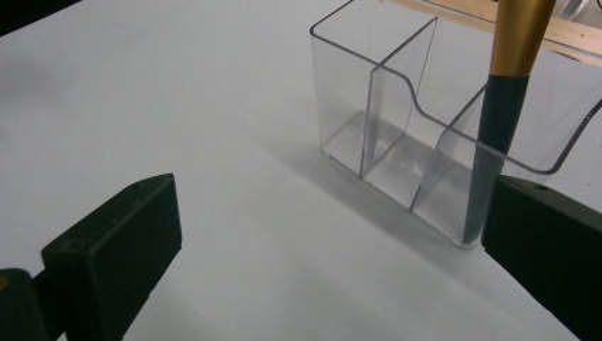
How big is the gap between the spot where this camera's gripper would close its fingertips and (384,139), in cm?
7.5

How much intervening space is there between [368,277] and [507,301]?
0.252ft

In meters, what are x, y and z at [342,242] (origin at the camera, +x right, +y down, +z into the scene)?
(0.028, 0.047, 0.200)

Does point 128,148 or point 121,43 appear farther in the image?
point 121,43

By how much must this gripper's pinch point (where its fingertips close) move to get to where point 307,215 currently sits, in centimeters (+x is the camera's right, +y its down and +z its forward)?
(-0.4, 2.5, 10.1)

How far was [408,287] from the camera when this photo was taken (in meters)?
0.181

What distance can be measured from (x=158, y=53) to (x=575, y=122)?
0.365 m

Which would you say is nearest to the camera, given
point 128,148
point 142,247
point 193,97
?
point 142,247

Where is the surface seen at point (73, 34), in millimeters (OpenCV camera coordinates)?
(-286, -170, 385)

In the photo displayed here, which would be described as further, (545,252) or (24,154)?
(24,154)

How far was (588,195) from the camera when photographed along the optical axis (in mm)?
201

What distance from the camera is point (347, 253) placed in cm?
19.6

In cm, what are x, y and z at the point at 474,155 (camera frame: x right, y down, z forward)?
(7.6, -0.6, 13.3)

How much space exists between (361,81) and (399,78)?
2.4 cm

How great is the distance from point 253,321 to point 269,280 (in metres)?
0.025

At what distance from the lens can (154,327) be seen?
0.182 meters

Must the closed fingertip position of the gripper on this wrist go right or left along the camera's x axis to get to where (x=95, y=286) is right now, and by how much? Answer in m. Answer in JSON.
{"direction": "left", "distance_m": 0.047}

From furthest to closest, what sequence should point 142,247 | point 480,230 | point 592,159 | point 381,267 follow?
point 592,159
point 381,267
point 480,230
point 142,247

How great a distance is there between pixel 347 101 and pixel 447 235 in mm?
105

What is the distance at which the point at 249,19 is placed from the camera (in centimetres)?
36.5

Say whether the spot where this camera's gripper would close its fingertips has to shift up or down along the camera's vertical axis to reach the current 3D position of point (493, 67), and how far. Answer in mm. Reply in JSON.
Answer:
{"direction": "up", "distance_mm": 55}

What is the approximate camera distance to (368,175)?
213 mm

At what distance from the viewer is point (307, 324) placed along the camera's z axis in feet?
0.574

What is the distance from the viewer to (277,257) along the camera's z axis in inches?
7.82

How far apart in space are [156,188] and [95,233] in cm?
2.1

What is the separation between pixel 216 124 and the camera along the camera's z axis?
272mm

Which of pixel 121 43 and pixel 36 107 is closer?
pixel 36 107
